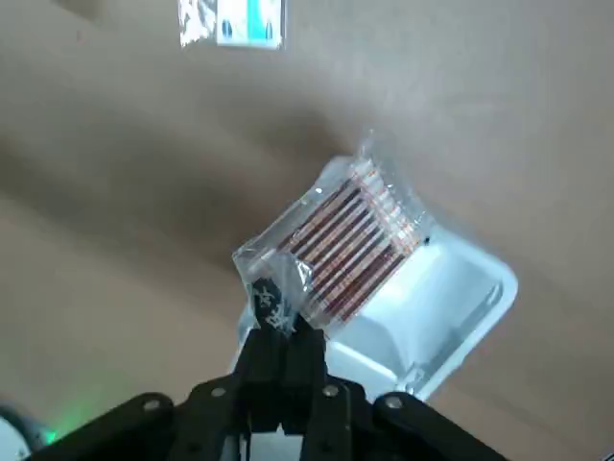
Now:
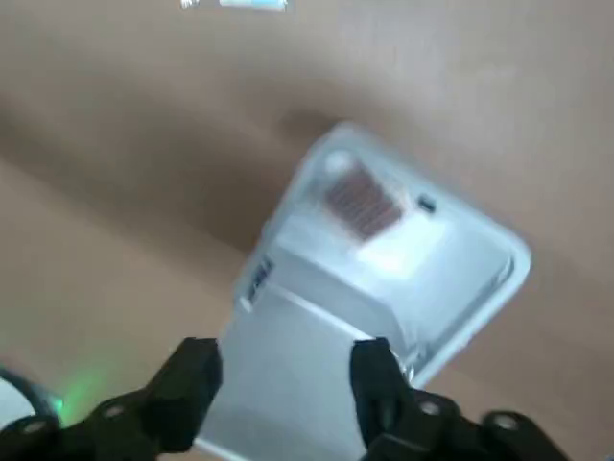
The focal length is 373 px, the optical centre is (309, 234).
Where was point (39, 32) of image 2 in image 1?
[51, 106]
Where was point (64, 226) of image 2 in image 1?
[61, 281]
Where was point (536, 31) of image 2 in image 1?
[495, 120]
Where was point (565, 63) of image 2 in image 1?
[519, 146]
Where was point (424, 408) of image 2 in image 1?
on the gripper
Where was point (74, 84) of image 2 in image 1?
[81, 152]
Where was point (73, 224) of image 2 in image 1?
[70, 279]
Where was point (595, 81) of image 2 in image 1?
[543, 160]
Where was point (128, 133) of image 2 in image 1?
[131, 196]
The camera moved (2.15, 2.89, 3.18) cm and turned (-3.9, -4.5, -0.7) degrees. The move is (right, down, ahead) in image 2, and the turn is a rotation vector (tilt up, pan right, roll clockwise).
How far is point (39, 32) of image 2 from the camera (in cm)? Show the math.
In image 1: (51, 106)
Lens distortion: small
Without the rotation = (51, 106) rotated by (3.9, 4.5, 0.7) degrees = (88, 81)
Shift in x = 88 − 39 = 49 px
Pixels from centre = 88 − 309 = -221 px
Depth = (focal length × move right − pixels from centre × move ahead) / shift = (373 × 2.15 − (-221) × 3.18) / 49 = (801.95 − (-702.78)) / 49 = 1504.73 / 49 = 30.7 cm
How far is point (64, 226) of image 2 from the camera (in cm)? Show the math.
In image 1: (61, 281)
Lens distortion: small
Without the rotation = (61, 281) rotated by (3.9, 4.5, 0.7) degrees = (102, 251)
Shift in x = 102 − 64 = 38 px
Pixels from centre = 102 − 309 = -207 px
Depth = (focal length × move right − pixels from centre × move ahead) / shift = (373 × 2.15 − (-207) × 3.18) / 38 = (801.95 − (-658.26)) / 38 = 1460.21 / 38 = 38.4 cm
